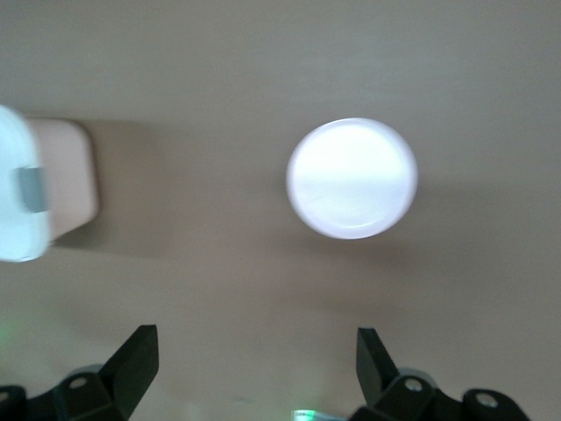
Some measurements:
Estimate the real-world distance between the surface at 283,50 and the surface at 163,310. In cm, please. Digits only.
53.3

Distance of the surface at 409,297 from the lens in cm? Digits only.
55.5

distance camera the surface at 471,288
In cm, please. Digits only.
52.8

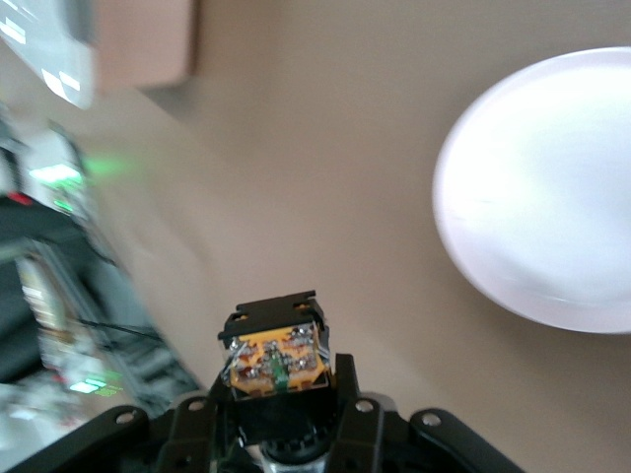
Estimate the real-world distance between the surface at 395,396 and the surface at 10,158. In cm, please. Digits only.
102.5

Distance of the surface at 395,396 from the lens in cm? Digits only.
43.1

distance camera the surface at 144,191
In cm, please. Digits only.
73.7

